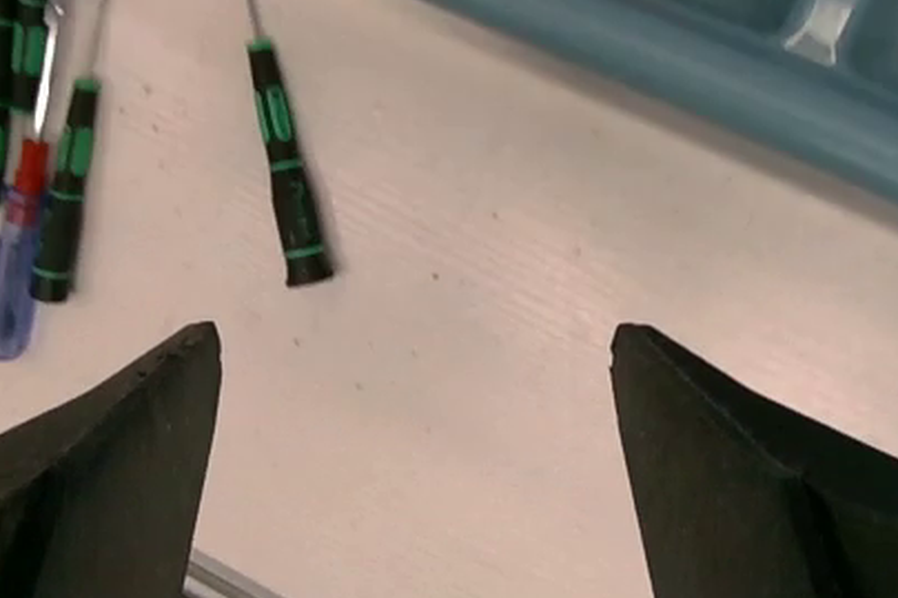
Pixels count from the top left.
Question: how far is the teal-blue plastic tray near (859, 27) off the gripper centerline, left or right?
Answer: 12.6 cm to the right

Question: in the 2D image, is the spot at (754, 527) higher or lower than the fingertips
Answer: lower

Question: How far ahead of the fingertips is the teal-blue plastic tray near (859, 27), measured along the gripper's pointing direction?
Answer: 11.8 cm

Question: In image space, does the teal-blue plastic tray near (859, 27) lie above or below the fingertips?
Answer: above

